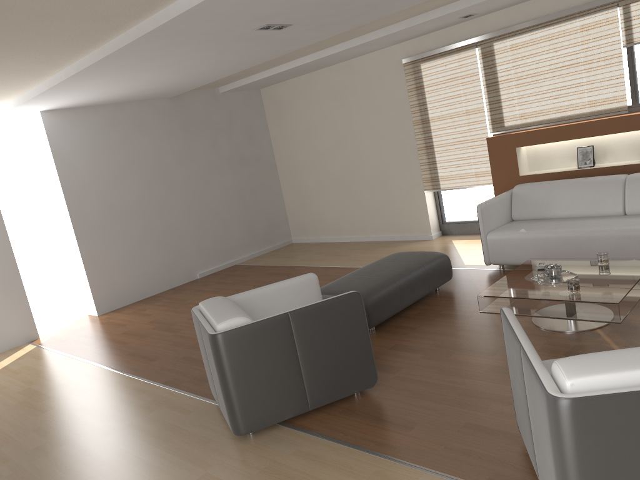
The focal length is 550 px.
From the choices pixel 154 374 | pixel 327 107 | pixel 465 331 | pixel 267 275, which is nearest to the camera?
pixel 465 331

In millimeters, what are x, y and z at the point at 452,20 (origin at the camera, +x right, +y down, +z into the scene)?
(1424, -2355, 5941)

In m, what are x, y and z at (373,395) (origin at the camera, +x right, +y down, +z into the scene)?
(0.32, 0.94, 3.35)

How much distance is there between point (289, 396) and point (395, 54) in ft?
16.7

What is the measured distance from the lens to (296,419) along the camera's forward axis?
3.25m

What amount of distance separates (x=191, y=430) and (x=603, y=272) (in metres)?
2.90

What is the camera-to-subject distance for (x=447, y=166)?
269 inches

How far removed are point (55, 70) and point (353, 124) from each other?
396 cm

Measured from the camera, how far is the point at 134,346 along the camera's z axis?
5298mm

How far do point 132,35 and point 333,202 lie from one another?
185 inches

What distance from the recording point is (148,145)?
7.35 metres

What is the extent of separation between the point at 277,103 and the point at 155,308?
3745mm

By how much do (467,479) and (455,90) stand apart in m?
5.02

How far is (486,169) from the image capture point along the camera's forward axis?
649 centimetres

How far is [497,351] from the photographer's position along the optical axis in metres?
3.60

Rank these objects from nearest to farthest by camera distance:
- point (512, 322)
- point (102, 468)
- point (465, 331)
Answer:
point (512, 322) → point (102, 468) → point (465, 331)

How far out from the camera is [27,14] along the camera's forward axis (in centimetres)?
321

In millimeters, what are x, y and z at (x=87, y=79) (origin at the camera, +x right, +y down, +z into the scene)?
(-2135, -1474, 5097)

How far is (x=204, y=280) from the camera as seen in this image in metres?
7.65

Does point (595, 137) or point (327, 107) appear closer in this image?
point (595, 137)

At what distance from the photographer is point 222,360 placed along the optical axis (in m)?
3.00

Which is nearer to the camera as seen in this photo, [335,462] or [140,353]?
[335,462]

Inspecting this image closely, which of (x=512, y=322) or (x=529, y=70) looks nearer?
(x=512, y=322)
